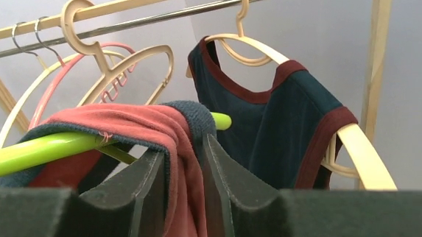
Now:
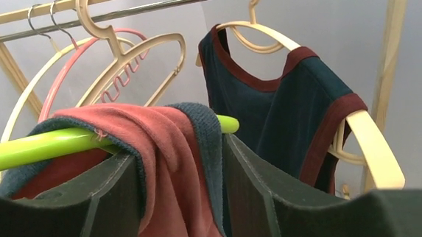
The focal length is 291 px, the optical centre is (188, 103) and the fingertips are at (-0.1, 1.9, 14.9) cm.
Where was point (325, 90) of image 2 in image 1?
[315, 104]
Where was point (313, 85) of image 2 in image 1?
[303, 98]
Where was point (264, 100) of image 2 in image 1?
[255, 112]
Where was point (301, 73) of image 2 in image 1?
[291, 87]
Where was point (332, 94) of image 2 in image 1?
[322, 108]
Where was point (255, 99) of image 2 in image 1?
[247, 112]
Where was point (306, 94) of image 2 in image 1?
[297, 108]
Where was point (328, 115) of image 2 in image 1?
[319, 129]
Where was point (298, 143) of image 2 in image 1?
[291, 155]
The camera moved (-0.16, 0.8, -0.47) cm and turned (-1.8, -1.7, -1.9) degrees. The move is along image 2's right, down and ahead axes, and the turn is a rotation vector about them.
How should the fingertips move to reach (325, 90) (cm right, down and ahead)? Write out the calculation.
In image 1: (315, 104)
Lens distortion: small
Corrected for the turn = (315, 104) rotated by (1.8, 1.7, 1.9) degrees = (325, 99)
Shift in y = 99 − 90 = 9 px, too small to triangulate
Depth ≈ 26.5 cm
Right of the camera = (x − centre x) × depth / focal length = (325 − 188) × 26.5 / 291 = 12.5 cm
Down from the camera = (y − centre y) × depth / focal length = (90 − 103) × 26.5 / 291 = -1.2 cm
Offset = (right, down, depth) − fingertips = (12.5, -1.2, 26.5) − (-0.1, 1.9, 14.9) = (12.6, -3.1, 11.6) cm
Between the fingers? no
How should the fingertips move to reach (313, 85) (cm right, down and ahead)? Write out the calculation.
In image 1: (303, 98)
Lens distortion: small
Corrected for the turn = (303, 98) rotated by (1.8, 1.7, 1.9) degrees = (313, 93)
Shift in y = 93 − 85 = 8 px, too small to triangulate
Depth ≈ 27.8 cm
Right of the camera = (x − centre x) × depth / focal length = (313 − 188) × 27.8 / 291 = 11.9 cm
Down from the camera = (y − centre y) × depth / focal length = (85 − 103) × 27.8 / 291 = -1.7 cm
Offset = (right, down, depth) − fingertips = (11.9, -1.7, 27.8) − (-0.1, 1.9, 14.9) = (12.0, -3.6, 12.9) cm
Between the fingers? no
